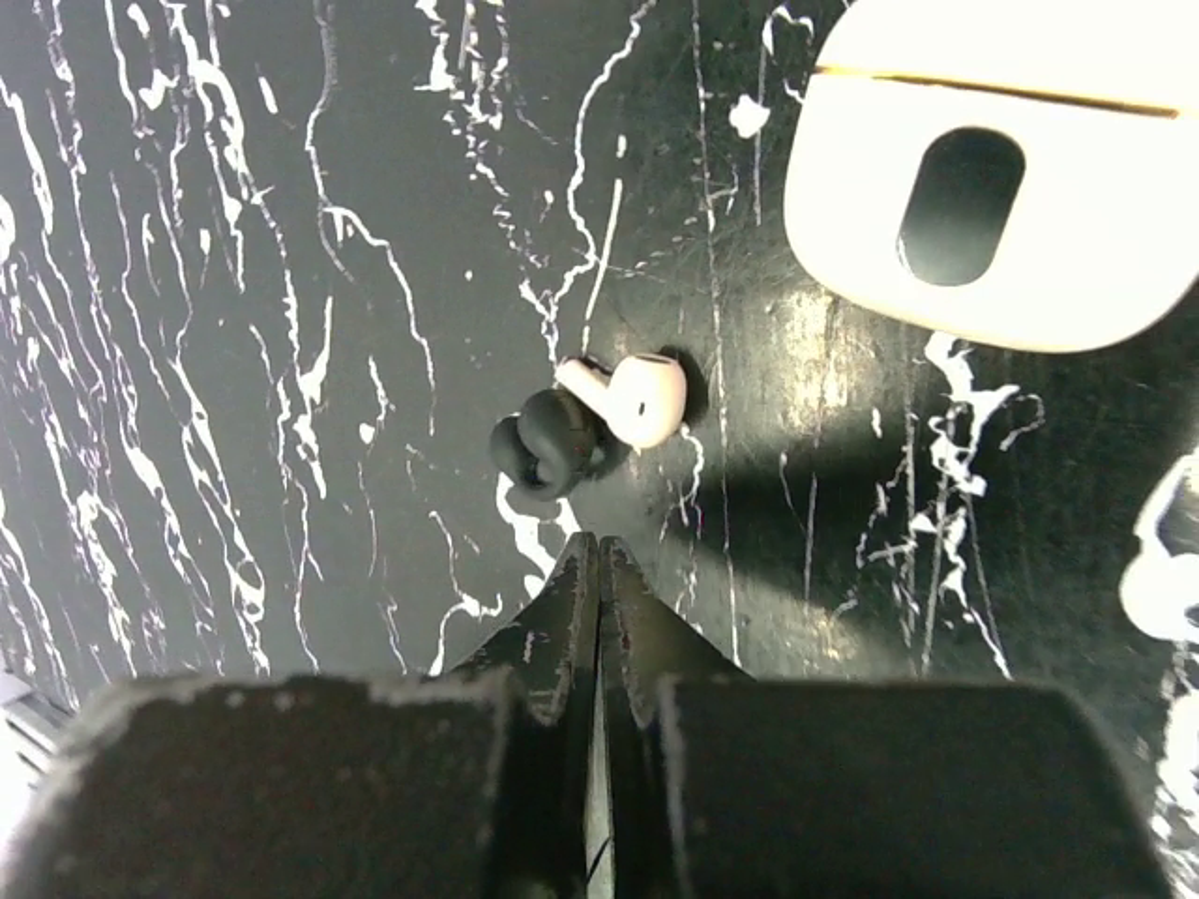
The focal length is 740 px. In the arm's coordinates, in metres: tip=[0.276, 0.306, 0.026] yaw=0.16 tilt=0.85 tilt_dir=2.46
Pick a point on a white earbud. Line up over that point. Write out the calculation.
White earbud: at (639, 401)
Where the gripper would land: (644, 528)
Offset right in the image ≈ 0.006 m
Offset up in the image ≈ 0.031 m
Image right, in the arm's axes = (cos(yaw), sin(yaw)) = (cos(0.16), sin(0.16)) = (0.987, 0.159)
Image up, in the arm's axes = (-sin(yaw), cos(yaw)) = (-0.159, 0.987)
Move = offset right × image right + offset up × image up = 0.006 × (0.987, 0.159) + 0.031 × (-0.159, 0.987) = (0.001, 0.032) m
Target = tip + move = (0.276, 0.306) + (0.001, 0.032) = (0.277, 0.338) m
Length of the move = √(0.001² + 0.032²) = 0.032 m
Lined up already (within 0.02 m)? 0.032 ≥ 0.02, so no
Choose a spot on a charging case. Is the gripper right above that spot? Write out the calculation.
Charging case: at (993, 173)
Where the gripper would land: (644, 528)
Offset right in the image ≈ 0.066 m
Offset up in the image ≈ 0.068 m
Image right, in the arm's axes = (cos(yaw), sin(yaw)) = (cos(0.16), sin(0.16)) = (0.987, 0.159)
Image up, in the arm's axes = (-sin(yaw), cos(yaw)) = (-0.159, 0.987)
Move = offset right × image right + offset up × image up = 0.066 × (0.987, 0.159) + 0.068 × (-0.159, 0.987) = (0.054, 0.078) m
Target = tip + move = (0.276, 0.306) + (0.054, 0.078) = (0.330, 0.384) m
Length of the move = √(0.054² + 0.078²) = 0.095 m
Lined up (within 0.02 m)? 0.095 ≥ 0.02, so no
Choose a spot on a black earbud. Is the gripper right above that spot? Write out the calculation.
Black earbud: at (544, 448)
Where the gripper would land: (644, 528)
Offset right in the image ≈ -0.019 m
Offset up in the image ≈ 0.018 m
Image right, in the arm's axes = (cos(yaw), sin(yaw)) = (cos(0.16), sin(0.16)) = (0.987, 0.159)
Image up, in the arm's axes = (-sin(yaw), cos(yaw)) = (-0.159, 0.987)
Move = offset right × image right + offset up × image up = -0.019 × (0.987, 0.159) + 0.018 × (-0.159, 0.987) = (-0.022, 0.015) m
Target = tip + move = (0.276, 0.306) + (-0.022, 0.015) = (0.254, 0.321) m
Length of the move = √((-0.022)² + 0.015²) = 0.027 m
Lined up (within 0.02 m)? 0.027 ≥ 0.02, so no
